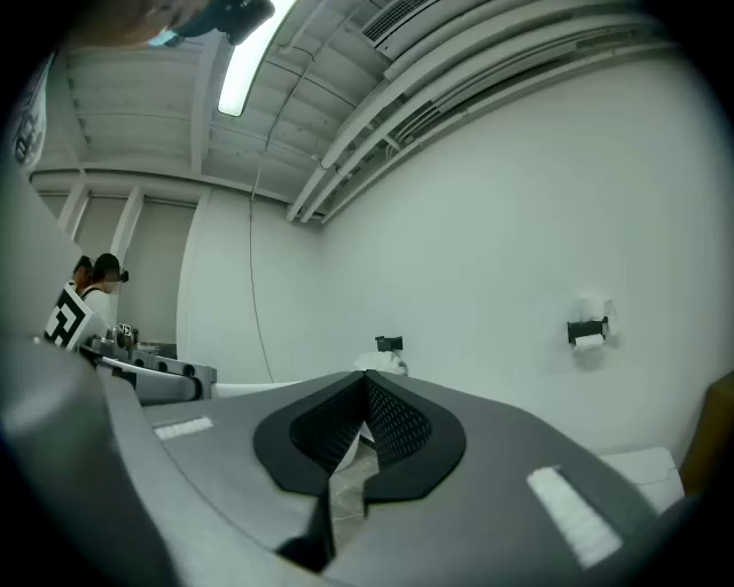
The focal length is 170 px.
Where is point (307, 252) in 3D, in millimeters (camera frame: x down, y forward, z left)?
(-439, 2087, 756)

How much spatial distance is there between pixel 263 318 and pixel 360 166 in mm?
1962

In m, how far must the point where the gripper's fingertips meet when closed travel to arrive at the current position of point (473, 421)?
0.07

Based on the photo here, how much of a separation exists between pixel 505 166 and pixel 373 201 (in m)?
1.11

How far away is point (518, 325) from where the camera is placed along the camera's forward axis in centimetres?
68.0

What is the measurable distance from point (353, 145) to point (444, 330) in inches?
68.00

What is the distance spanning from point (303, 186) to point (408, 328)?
2.02m

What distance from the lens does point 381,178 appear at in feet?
4.84

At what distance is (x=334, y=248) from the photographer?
6.472ft

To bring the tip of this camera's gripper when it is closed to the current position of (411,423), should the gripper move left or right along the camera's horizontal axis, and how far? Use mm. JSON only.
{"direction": "right", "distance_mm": 25}

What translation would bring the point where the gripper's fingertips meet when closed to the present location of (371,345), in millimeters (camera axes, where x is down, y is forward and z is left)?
(436, 1304, -32)

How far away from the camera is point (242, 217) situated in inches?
64.29

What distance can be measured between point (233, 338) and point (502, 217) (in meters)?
2.29

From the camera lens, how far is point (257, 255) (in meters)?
1.69

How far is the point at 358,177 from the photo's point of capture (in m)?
1.76

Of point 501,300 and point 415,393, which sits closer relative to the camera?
point 415,393

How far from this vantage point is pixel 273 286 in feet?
5.74

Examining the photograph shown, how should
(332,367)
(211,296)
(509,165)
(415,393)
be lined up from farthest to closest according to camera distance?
(332,367) → (211,296) → (509,165) → (415,393)

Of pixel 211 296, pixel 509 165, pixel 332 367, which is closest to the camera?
pixel 509 165

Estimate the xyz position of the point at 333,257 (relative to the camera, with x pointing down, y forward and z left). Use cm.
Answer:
(-35.2, 196.6, 40.5)

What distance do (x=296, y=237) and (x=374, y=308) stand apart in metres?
1.38

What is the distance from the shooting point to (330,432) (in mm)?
69

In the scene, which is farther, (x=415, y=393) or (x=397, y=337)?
(x=397, y=337)

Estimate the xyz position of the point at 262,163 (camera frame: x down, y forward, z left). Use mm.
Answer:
(-1329, 1442, 1132)

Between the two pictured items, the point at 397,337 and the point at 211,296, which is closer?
the point at 397,337

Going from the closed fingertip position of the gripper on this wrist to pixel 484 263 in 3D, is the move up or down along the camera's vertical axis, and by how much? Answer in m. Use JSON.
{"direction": "up", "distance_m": 0.186}

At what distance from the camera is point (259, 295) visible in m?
1.64
